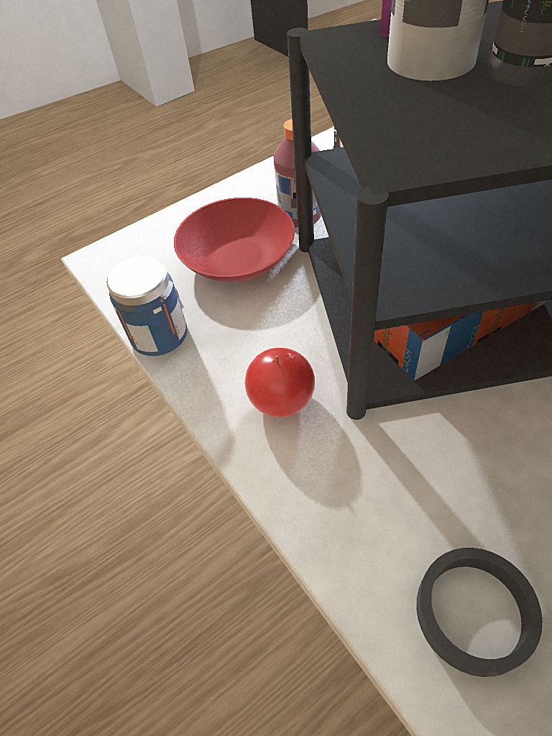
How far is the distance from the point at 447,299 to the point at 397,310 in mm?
46

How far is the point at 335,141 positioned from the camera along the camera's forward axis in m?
0.86

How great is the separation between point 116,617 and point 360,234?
3.827 ft

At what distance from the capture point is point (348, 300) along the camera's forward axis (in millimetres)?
658

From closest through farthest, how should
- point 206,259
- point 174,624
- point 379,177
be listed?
point 379,177 → point 206,259 → point 174,624

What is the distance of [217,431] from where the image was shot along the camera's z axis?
57.3cm

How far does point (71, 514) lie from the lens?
4.564ft

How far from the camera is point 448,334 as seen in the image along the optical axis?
546mm

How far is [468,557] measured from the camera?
1.479 ft

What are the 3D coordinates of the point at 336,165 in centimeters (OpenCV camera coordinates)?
(6.9, -23.2, 60.9)

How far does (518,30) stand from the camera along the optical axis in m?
0.40

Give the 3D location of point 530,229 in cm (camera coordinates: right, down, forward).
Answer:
(24.8, -13.5, 51.7)

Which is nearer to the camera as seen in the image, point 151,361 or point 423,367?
point 423,367

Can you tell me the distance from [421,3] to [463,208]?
0.20 m

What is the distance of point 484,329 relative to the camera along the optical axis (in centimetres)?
58.6

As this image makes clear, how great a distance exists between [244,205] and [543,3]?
0.45 metres

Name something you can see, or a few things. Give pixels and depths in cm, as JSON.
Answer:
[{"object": "bowl", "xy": [234, 238], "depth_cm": 75.9}]

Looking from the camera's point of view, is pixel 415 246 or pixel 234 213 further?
pixel 234 213
